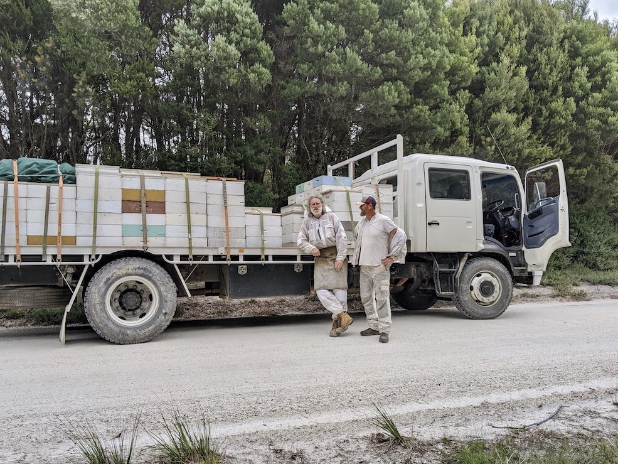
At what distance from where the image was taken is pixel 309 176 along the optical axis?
40.4ft

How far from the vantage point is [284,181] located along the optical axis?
11.7 meters

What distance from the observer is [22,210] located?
5.74 metres

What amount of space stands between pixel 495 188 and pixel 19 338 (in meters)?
8.36

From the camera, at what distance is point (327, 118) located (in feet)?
39.2

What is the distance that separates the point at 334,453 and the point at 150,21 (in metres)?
10.4

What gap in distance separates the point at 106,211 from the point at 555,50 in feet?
47.1

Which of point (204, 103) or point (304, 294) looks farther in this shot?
point (204, 103)

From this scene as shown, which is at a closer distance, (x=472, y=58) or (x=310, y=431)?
(x=310, y=431)

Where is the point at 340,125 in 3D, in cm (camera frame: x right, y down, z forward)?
(80, -266, 1202)

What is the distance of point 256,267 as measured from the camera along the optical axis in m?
7.27

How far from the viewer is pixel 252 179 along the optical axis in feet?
37.8

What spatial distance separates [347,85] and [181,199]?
18.7ft

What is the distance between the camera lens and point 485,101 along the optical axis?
13.4 m

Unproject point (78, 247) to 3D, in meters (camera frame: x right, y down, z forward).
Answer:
(-2.90, 0.20, 5.99)

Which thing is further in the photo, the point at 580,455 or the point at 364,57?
the point at 364,57

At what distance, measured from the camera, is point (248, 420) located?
3.30 metres

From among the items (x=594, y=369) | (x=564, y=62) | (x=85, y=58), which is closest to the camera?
(x=594, y=369)

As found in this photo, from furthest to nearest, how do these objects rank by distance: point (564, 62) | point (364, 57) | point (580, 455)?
point (564, 62)
point (364, 57)
point (580, 455)

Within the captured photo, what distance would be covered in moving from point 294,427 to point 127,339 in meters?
3.67

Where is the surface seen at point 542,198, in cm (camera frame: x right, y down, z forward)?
(447, -65, 918)

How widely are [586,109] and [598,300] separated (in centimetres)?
622

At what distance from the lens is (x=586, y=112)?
14.5 m
